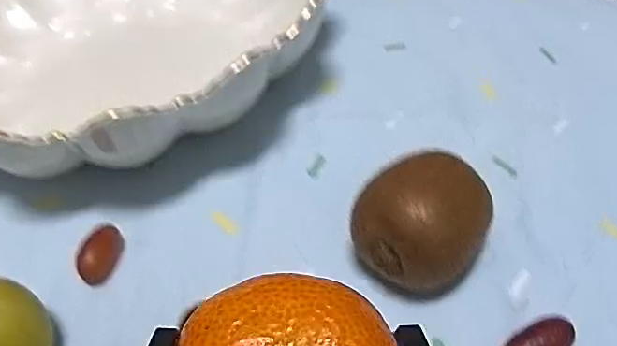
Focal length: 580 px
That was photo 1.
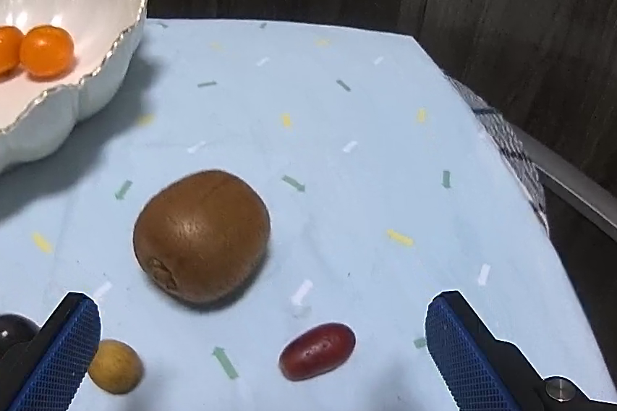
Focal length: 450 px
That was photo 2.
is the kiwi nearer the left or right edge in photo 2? left
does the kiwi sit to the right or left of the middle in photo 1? right
